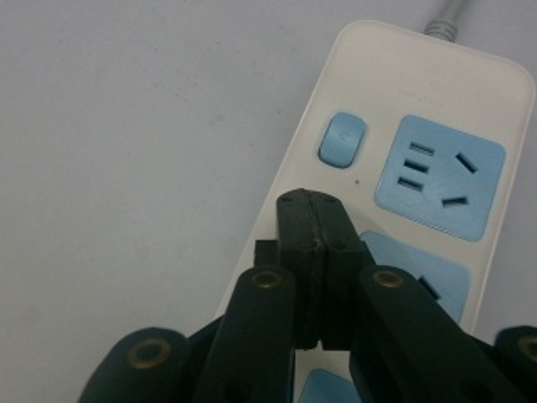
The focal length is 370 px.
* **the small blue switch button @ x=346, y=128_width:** 0.01 m
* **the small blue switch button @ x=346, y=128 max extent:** 0.02 m
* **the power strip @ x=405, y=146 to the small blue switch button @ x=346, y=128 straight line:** 0.02 m
